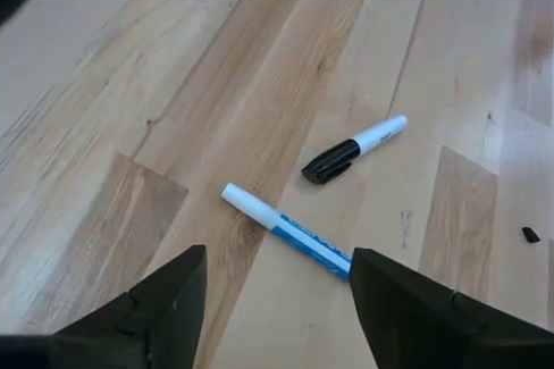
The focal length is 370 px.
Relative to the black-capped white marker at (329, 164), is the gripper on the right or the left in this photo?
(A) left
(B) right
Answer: A
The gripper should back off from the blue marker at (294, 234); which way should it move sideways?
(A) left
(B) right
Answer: A
